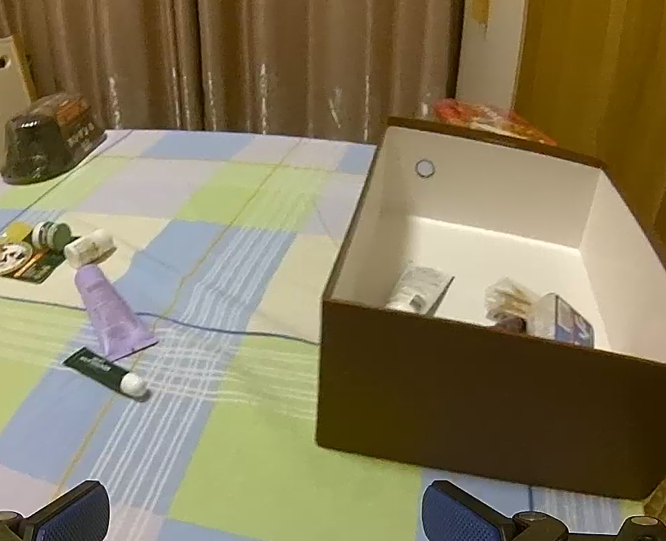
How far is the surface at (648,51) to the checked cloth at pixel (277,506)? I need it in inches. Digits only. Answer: 31.1
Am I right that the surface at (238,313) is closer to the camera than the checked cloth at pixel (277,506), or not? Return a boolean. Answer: false
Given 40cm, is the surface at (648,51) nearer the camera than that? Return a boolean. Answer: false
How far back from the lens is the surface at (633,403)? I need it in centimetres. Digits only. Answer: 24.0
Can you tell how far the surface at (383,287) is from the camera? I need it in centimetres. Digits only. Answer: 45.5
